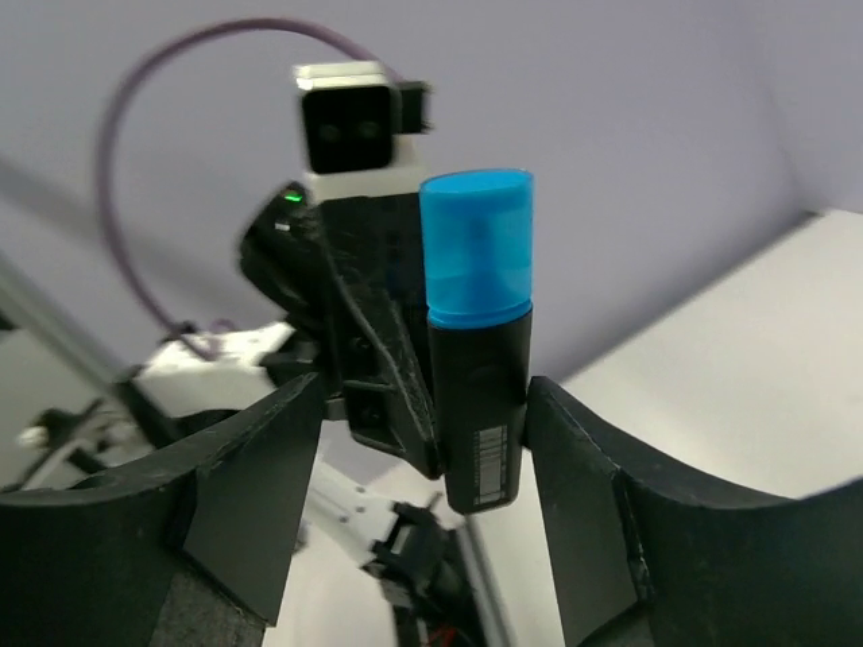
Query: What's the camera depth reading for the blue-capped marker at (x=475, y=212)? (Unit: cm)
Result: 12
